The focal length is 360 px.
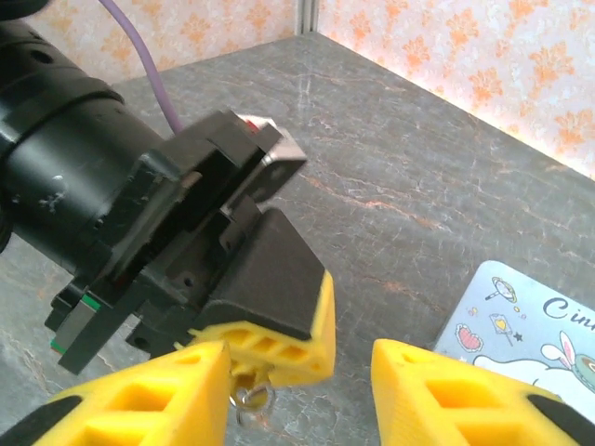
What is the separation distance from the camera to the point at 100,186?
0.106 m

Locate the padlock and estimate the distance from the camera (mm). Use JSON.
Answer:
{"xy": [249, 393], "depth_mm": 133}

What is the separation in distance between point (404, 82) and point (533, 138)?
22.8 centimetres

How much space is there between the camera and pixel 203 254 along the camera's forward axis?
120mm

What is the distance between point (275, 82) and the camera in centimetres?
62.0

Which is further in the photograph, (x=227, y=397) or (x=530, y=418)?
(x=227, y=397)

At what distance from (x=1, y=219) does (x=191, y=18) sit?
68.1 cm

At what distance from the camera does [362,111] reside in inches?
22.30

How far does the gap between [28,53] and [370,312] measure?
300 millimetres

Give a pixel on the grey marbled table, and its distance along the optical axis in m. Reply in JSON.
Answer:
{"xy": [400, 177], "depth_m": 0.464}

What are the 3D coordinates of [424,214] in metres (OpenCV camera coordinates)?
(0.143, -0.007, 0.422)

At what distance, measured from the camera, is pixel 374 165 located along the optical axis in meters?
0.477

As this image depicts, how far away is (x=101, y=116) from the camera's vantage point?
114 mm

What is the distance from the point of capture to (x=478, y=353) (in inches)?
9.22

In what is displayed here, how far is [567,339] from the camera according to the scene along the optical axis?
243 mm

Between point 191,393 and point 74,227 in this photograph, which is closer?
point 191,393

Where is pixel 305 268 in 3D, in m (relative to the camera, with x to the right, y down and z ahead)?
(0.002, 0.019, 0.139)

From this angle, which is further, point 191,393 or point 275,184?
point 275,184

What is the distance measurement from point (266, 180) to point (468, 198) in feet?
1.094
